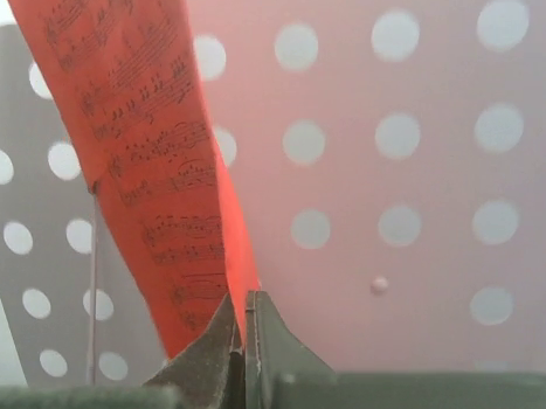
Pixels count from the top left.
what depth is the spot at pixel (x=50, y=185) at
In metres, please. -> 0.273 metres
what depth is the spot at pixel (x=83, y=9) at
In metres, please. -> 0.154 metres
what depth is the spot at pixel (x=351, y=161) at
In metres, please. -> 0.238 metres
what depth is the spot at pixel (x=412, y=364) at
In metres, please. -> 0.262 metres
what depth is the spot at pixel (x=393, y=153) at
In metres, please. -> 0.233 metres
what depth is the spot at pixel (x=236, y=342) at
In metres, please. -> 0.098 metres
